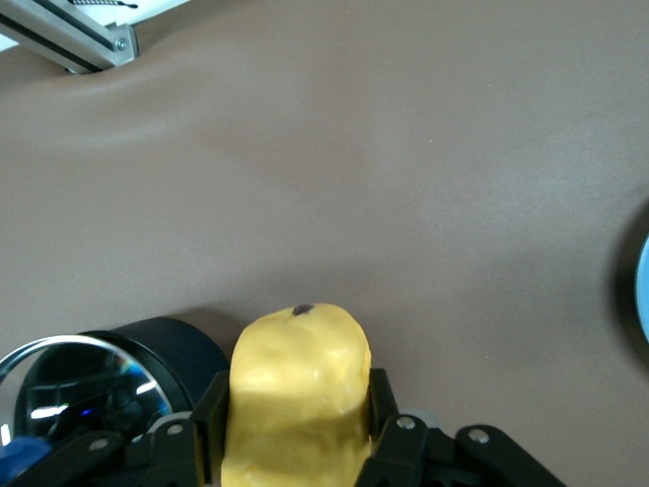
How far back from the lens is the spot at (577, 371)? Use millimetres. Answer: 314 mm
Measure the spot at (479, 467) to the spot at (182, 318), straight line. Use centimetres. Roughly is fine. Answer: 34 cm
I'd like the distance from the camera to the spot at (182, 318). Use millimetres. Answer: 384 mm
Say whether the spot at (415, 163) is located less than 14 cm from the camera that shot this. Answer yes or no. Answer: no
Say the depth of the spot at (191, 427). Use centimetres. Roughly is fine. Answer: 11 cm
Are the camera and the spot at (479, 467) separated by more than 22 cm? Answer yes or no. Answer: no
